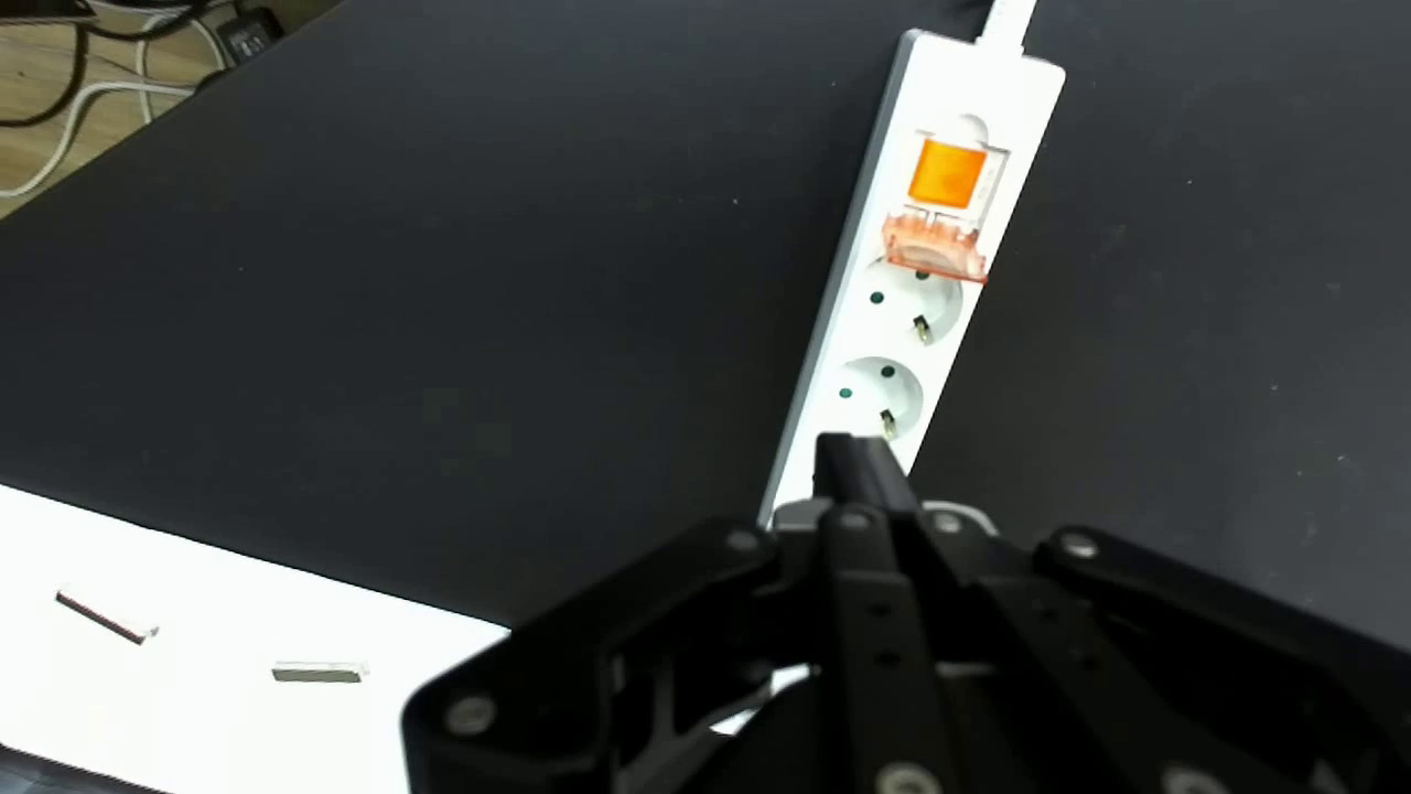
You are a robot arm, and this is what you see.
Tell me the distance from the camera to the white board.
~0.472 metres
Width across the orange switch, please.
~0.022 metres
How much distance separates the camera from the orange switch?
~0.273 metres
